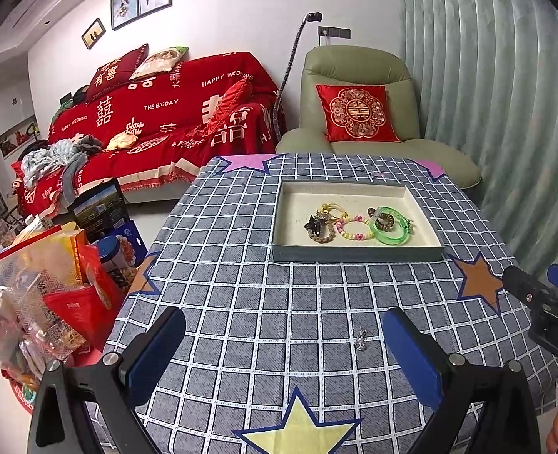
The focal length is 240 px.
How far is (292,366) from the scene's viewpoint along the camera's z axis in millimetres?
242

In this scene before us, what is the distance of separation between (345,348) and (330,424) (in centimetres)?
9.8

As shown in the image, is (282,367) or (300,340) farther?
(300,340)

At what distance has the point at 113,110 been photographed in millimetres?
1512

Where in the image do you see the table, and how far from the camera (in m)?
(243, 362), 0.247 m

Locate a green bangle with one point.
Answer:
(391, 236)

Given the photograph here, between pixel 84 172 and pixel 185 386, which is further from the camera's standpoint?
pixel 84 172

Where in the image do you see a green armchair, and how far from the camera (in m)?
(358, 104), 1.138 m

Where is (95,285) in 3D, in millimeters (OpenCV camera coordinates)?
(-357, 106, 348)

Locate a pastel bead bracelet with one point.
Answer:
(352, 227)

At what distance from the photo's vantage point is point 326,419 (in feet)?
0.614

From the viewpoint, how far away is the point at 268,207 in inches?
19.60

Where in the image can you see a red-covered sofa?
[158, 119]

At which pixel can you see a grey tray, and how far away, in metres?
(358, 255), 0.351 metres

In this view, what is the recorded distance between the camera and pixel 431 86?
1091 mm

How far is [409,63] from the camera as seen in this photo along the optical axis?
1291 mm

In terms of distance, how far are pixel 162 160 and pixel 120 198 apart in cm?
64.1

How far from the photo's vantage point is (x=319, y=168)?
0.639 meters

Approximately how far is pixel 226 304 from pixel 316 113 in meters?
1.264

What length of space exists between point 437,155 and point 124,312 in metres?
1.300

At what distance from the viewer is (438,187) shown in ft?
1.839

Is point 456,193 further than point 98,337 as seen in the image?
Yes

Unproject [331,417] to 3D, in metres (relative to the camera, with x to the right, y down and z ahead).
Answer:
(0.055, 0.201, 0.188)
